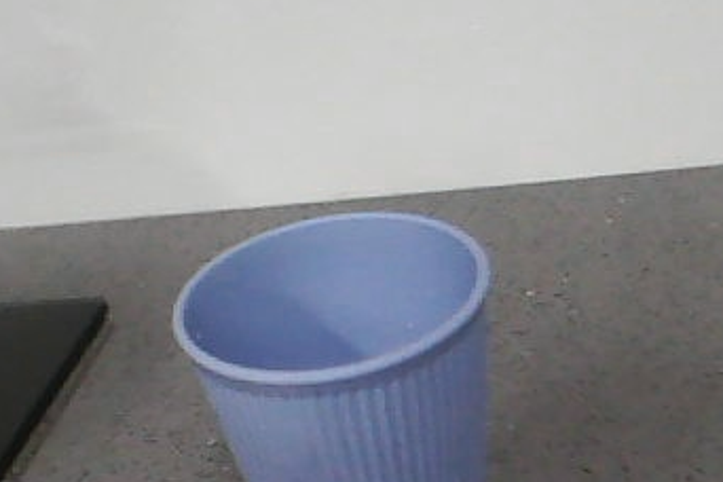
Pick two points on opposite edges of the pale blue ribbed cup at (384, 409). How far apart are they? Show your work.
Physical size ≈ 6.8 cm
Edge pixels: (214, 406), (485, 412)
Size in pixels = √((485 - 214)² + (412 - 406)²) = 271 px
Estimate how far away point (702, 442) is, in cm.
35.1
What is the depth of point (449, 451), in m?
0.26
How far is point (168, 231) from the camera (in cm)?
56.4
